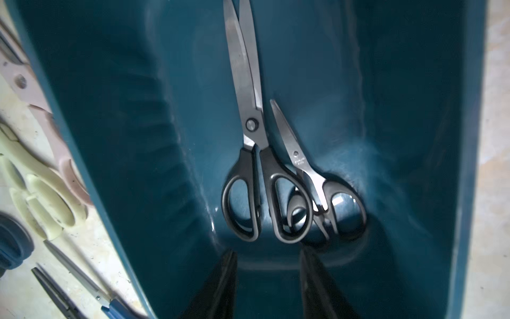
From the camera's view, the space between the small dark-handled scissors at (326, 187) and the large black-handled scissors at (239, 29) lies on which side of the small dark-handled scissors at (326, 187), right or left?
left
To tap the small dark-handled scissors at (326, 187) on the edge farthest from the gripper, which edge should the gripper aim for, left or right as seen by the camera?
right
